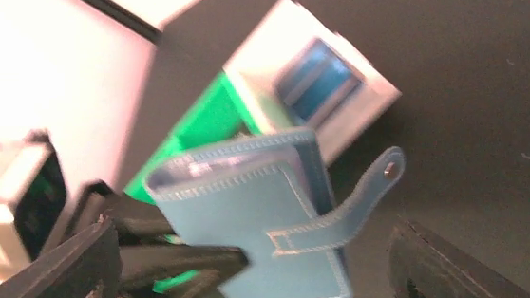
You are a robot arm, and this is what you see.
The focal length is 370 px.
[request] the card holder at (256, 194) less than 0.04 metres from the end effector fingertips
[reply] no
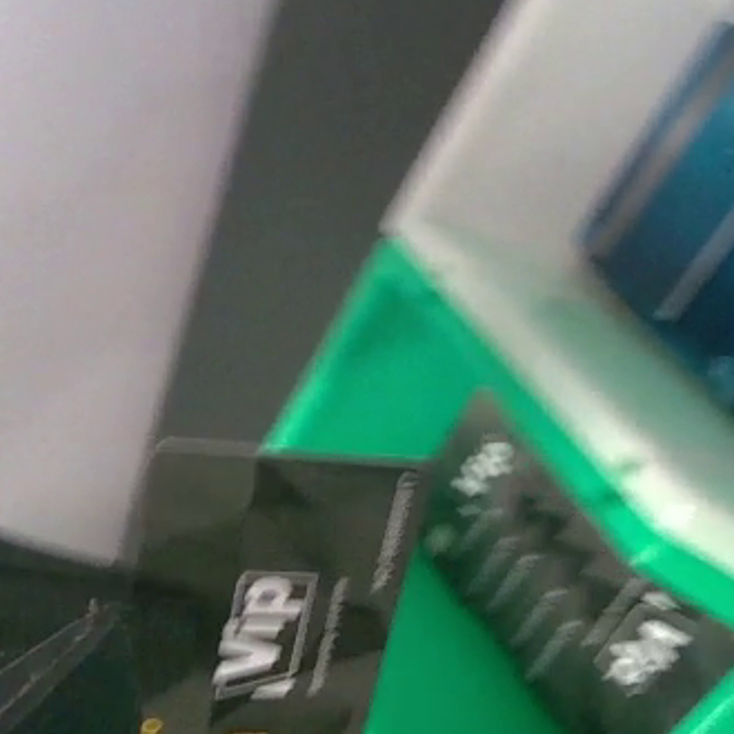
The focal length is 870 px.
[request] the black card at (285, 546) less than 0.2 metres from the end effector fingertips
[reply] yes
